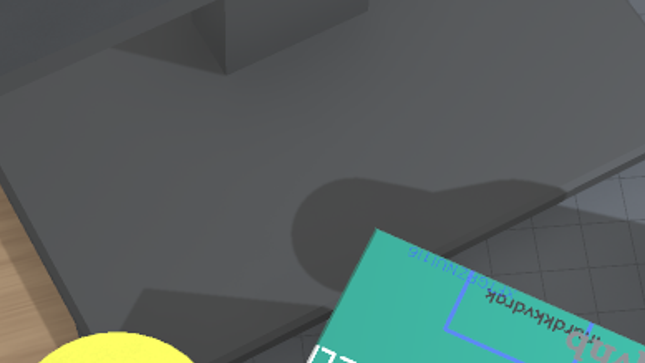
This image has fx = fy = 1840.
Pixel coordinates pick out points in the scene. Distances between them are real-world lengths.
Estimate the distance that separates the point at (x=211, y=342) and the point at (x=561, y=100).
145mm
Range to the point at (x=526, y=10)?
631mm
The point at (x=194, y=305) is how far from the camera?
574mm
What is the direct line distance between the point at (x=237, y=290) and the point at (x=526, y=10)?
144mm
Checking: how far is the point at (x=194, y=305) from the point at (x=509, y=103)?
127mm
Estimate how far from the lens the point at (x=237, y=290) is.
577mm
